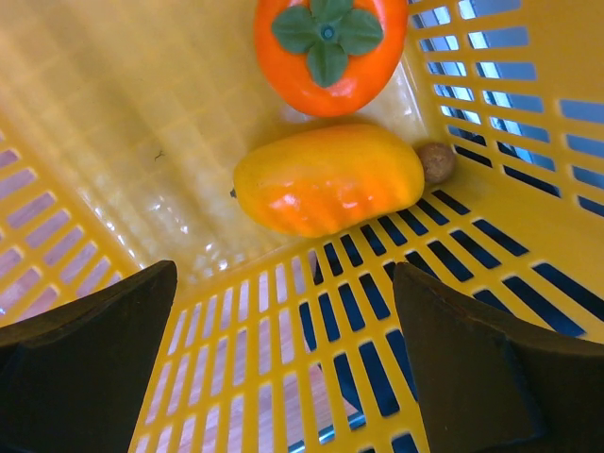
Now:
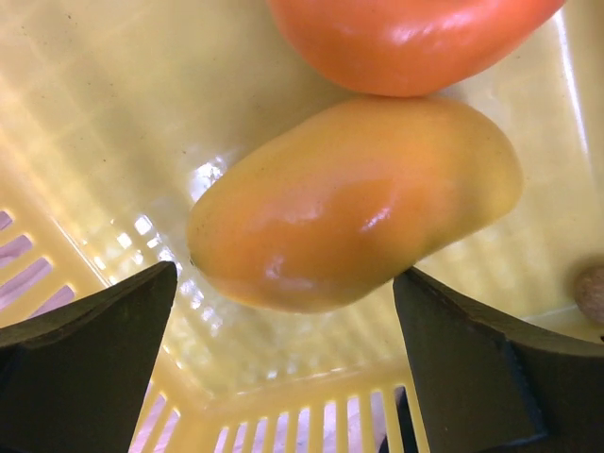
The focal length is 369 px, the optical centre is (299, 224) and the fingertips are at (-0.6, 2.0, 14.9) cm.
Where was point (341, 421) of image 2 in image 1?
[271, 281]
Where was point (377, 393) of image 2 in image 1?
[296, 259]
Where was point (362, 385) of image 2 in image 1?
[285, 256]
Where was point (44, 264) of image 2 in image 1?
[46, 194]
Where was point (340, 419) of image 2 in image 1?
[271, 280]
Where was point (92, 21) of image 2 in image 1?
out of view
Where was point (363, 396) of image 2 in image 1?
[286, 263]
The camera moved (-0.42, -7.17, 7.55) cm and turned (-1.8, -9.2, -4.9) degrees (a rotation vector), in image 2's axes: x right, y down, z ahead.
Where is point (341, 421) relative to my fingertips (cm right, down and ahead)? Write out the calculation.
Match in image 1: (271, 281)
Lens distortion: small
Without the rotation = (271, 281) rotated by (1.8, 9.2, 4.9) degrees = (326, 269)
Disparity in y = 269 - 421 = -152 px
Pixels from centre = 269 - 224 = 45 px
Depth = (focal length * move down - pixels from centre * move ahead) / disparity = (369 * (-7.17) - 45 * 7.55) / (-152) = (-2645.73 - 339.75) / (-152) = -2985.48 / (-152) = 19.6 cm
Right of the camera = (x - centre x) * depth / focal length = (341 - 299) * 19.6 / 369 = 2.2 cm
Down from the camera = (y - centre y) * depth / focal length = (421 - 224) * 19.6 / 369 = 10.5 cm
Offset = (right, down, depth) - fingertips = (2.2, 10.5, 19.6) - (-0.6, 2.0, 14.9) = (2.8, 8.5, 4.7) cm
Between the fingers? no
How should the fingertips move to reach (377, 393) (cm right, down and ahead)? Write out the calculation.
Match in image 1: (296, 259)
Lens distortion: small
Without the rotation = (296, 259) rotated by (1.8, 9.2, 4.9) degrees = (353, 250)
Disparity in y = 250 - 393 = -143 px
Pixels from centre = 250 - 224 = 26 px
Depth = (focal length * move down - pixels from centre * move ahead) / disparity = (369 * (-7.17) - 26 * 7.55) / (-143) = (-2645.73 - 196.3) / (-143) = -2842.03 / (-143) = 19.9 cm
Right of the camera = (x - centre x) * depth / focal length = (377 - 299) * 19.9 / 369 = 4.2 cm
Down from the camera = (y - centre y) * depth / focal length = (393 - 224) * 19.9 / 369 = 9.1 cm
Offset = (right, down, depth) - fingertips = (4.2, 9.1, 19.9) - (-0.6, 2.0, 14.9) = (4.8, 7.1, 5.0) cm
Between the fingers? no
